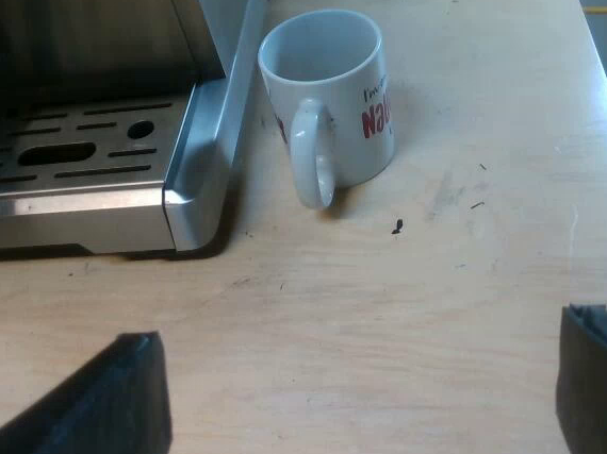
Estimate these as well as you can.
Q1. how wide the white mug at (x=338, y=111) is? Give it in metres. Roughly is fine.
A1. Looks like 0.08 m.

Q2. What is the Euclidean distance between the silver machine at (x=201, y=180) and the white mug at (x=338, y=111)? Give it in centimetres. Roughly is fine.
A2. Roughly 10 cm.

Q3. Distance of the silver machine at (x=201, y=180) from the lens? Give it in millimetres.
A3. 419 mm, roughly.

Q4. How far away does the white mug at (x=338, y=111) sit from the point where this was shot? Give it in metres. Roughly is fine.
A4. 0.41 m.

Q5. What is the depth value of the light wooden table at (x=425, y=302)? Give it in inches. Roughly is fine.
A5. I'd estimate 16 in.

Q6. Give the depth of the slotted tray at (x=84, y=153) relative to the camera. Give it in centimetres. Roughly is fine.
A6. It's about 45 cm away.

